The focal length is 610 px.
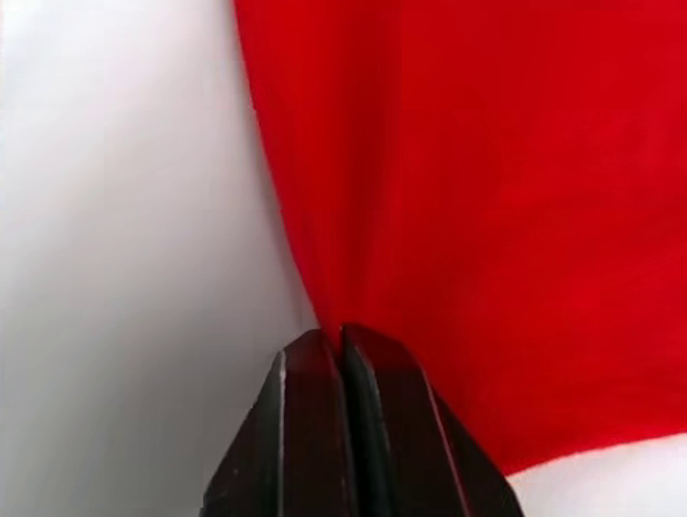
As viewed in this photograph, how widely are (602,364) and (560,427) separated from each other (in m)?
0.013

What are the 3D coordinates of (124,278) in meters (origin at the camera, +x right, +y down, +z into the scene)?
(-0.034, 0.003, 0.093)

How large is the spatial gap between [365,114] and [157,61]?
0.037 meters

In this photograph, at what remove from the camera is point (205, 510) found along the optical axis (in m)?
0.061

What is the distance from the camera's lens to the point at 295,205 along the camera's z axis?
0.099 metres

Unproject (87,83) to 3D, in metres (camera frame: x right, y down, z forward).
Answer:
(-0.044, -0.030, 0.103)

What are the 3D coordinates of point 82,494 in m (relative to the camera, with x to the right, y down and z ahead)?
(-0.038, 0.034, 0.085)

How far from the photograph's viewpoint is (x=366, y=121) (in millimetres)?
102

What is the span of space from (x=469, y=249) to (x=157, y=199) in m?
0.052

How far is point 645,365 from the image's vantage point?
0.103 meters

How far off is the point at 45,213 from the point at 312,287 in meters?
0.046

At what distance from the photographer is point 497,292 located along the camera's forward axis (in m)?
0.100

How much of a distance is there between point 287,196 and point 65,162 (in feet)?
0.125

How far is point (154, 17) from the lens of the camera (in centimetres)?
10.6

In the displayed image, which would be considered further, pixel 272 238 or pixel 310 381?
pixel 272 238

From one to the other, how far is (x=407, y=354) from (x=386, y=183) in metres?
0.033

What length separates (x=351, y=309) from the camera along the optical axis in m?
0.097

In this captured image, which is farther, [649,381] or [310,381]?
[649,381]

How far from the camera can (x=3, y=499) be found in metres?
0.082

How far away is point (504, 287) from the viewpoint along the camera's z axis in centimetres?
10.0
